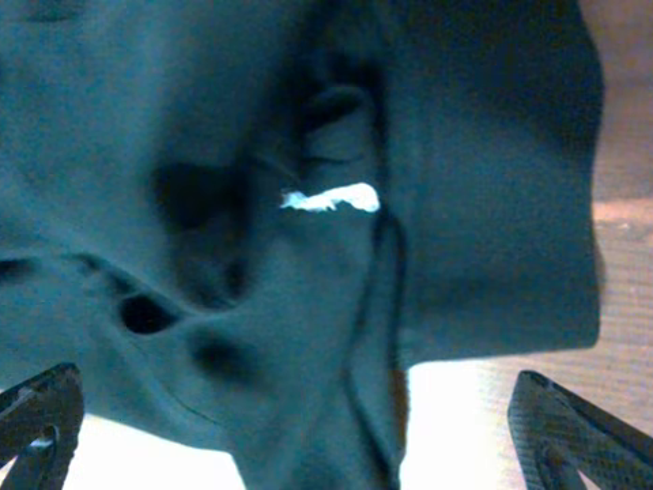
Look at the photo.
where's the cloth seen at (99, 135) from the tool tip, lateral vertical and depth
A. right by 7.3 centimetres, down by 4.0 centimetres and forward by 9.1 centimetres B. left by 7.3 centimetres, up by 4.0 centimetres and forward by 9.1 centimetres C. left by 7.3 centimetres, down by 4.0 centimetres and forward by 9.1 centimetres D. right by 7.3 centimetres, up by 4.0 centimetres and forward by 9.1 centimetres
B
How far must you still advance to be level with the small white label seen at (357, 195)?
A. 15.4 centimetres B. 7.4 centimetres C. 10.7 centimetres D. 5.1 centimetres
B
How far does the small white label seen at (357, 195) sit to either side of the jaws?
A. left by 2.0 centimetres B. right by 2.0 centimetres
B
